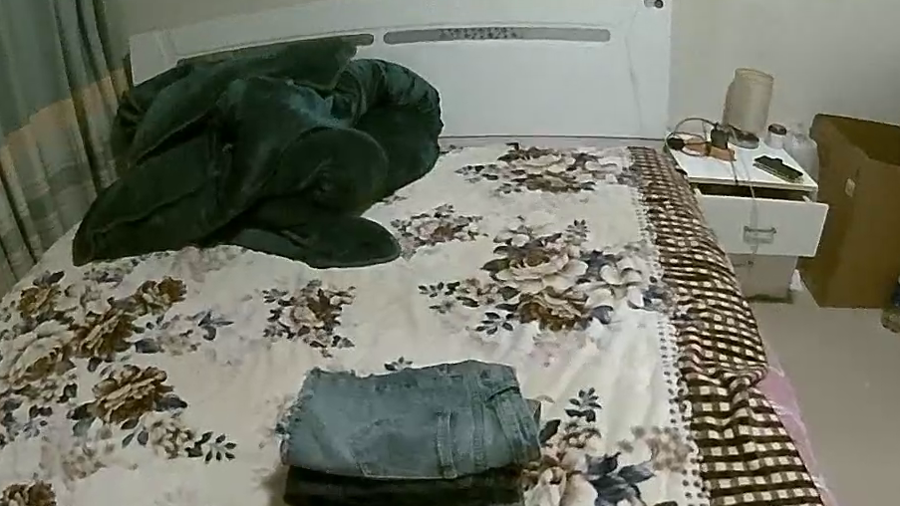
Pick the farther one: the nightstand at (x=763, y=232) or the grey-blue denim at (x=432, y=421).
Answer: It's the nightstand.
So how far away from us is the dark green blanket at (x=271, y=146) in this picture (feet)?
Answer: About 4.4 ft.
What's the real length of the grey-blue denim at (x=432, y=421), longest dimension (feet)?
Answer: It comes to about 1.2 ft.
